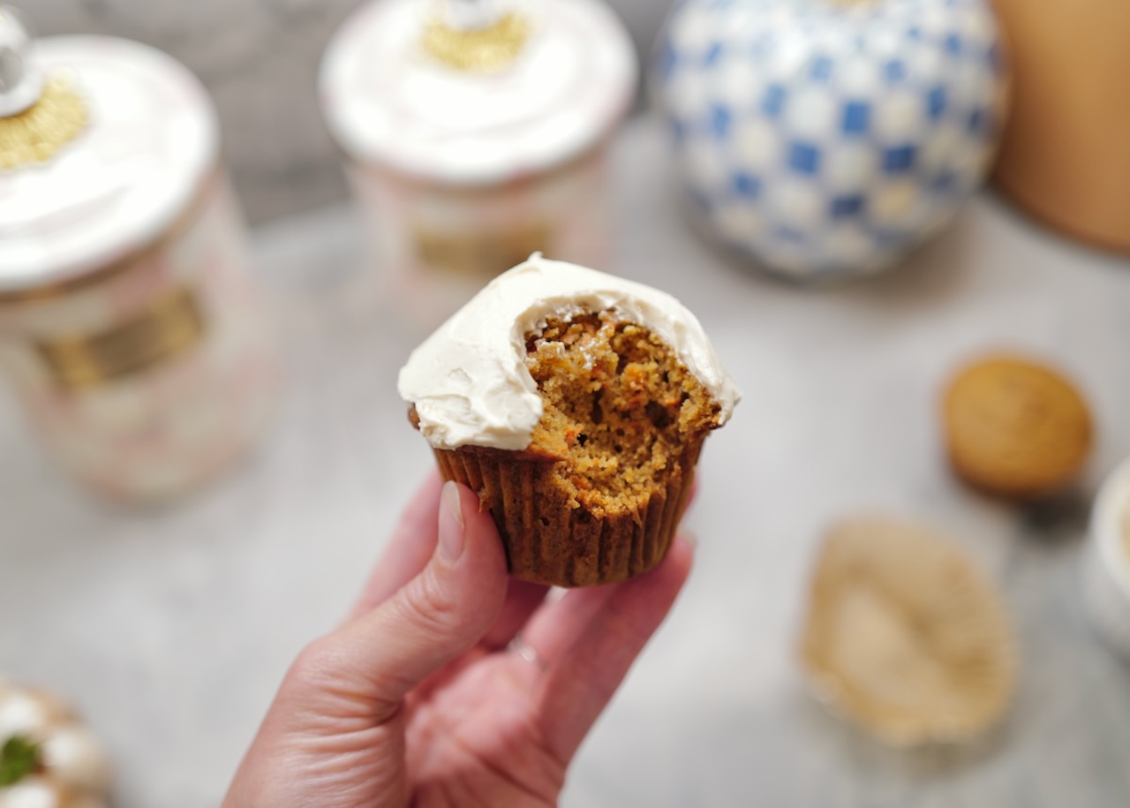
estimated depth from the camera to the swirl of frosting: 303 millimeters
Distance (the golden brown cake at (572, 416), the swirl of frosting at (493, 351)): 26 millimeters
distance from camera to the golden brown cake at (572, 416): 319 millimeters
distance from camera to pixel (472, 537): 316 millimeters
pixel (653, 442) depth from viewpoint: 322 millimeters
